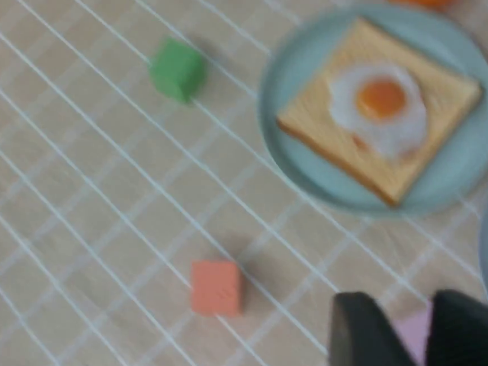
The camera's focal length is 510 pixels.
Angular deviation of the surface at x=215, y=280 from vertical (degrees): 90
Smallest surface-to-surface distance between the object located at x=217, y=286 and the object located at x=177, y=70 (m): 0.151
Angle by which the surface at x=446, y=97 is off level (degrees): 2
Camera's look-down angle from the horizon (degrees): 69
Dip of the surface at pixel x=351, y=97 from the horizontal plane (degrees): 38
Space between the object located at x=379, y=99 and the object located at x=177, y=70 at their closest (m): 0.132
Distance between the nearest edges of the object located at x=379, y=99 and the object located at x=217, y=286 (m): 0.152
